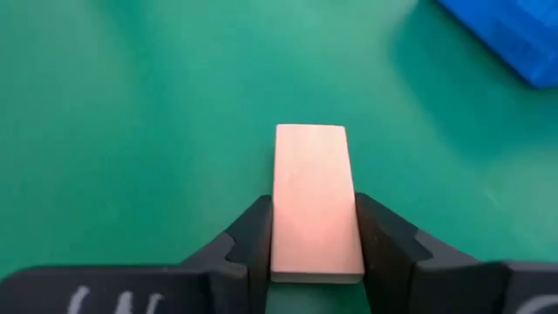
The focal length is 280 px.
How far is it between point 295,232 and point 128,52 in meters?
0.128

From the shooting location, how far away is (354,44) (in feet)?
0.554

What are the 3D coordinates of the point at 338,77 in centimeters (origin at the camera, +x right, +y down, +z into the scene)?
(3.2, -4.4, 15.2)

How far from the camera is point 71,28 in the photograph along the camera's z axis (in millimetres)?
153

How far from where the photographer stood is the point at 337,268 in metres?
0.085

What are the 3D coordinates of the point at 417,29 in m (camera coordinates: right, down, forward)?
(0.092, -0.086, 0.186)

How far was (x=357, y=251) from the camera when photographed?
0.087 meters

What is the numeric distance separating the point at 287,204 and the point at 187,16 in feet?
0.455

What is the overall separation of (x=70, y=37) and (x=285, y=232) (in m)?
0.156

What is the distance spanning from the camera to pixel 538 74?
0.160 meters

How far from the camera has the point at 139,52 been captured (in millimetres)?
147

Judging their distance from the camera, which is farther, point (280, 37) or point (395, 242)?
point (280, 37)

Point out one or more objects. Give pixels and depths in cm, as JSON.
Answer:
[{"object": "tan block", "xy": [315, 196], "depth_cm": 9.7}]

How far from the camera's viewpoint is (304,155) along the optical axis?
0.347ft

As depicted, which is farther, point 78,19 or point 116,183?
point 78,19

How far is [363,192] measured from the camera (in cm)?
11.5

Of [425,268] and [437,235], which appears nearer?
[425,268]

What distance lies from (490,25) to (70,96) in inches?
9.52
